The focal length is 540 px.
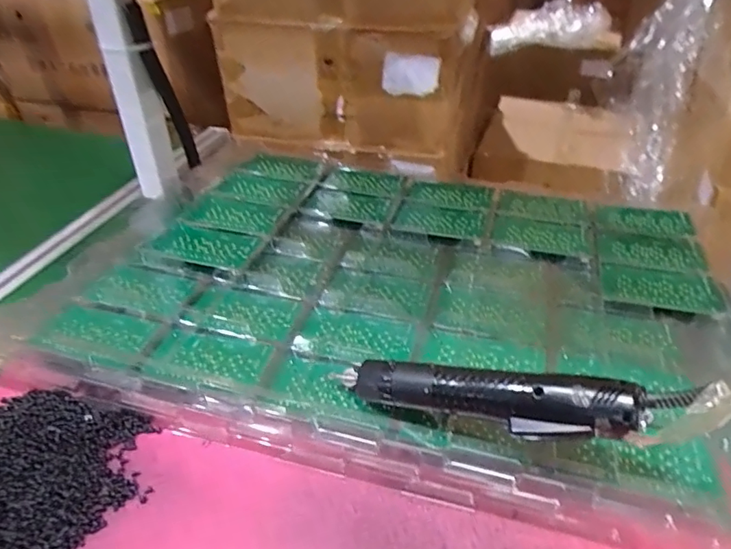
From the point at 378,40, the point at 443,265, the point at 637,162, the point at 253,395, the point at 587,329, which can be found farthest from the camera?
the point at 637,162

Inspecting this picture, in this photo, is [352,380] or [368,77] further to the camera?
[368,77]

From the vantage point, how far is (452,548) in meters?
0.38

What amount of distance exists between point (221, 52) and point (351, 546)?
3.571ft

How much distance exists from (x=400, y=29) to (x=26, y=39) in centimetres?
98.4

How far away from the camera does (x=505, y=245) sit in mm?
617

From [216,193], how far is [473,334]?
1.280ft

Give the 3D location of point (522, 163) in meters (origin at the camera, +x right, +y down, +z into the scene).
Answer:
(0.474, -0.334, 1.636)

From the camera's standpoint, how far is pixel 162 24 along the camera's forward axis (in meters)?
1.31

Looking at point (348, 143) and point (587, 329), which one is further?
point (348, 143)

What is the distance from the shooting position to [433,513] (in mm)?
395

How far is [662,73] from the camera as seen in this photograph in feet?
4.28

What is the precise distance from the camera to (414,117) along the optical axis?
1177 millimetres

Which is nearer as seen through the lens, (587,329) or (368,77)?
(587,329)

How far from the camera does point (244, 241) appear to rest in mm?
604

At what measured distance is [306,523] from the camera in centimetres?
39.5

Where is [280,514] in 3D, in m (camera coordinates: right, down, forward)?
(-0.062, 0.176, 0.398)

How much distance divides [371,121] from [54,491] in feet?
3.26

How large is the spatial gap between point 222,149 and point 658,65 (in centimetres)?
103.8

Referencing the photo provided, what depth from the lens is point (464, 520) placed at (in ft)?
1.28

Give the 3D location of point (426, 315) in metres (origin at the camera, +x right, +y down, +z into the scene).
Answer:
(0.060, 0.040, 0.534)

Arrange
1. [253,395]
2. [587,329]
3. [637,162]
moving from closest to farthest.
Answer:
[253,395] < [587,329] < [637,162]

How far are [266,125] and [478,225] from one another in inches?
30.43
